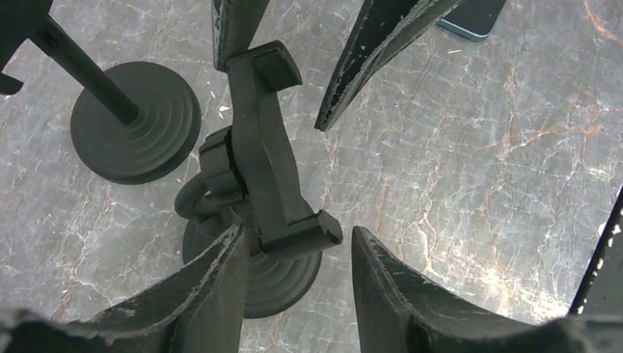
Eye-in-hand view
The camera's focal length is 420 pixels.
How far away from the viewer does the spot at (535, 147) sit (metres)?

Its depth is about 0.363m.

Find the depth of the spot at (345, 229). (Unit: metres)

Close to 0.345m.

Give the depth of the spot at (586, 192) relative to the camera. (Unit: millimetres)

Depth: 351mm.

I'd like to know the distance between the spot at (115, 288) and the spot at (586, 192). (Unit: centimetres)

They're about 39.9cm apart.

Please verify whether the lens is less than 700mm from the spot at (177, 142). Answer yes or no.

yes

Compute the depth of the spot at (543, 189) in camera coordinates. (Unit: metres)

That's 0.352m.

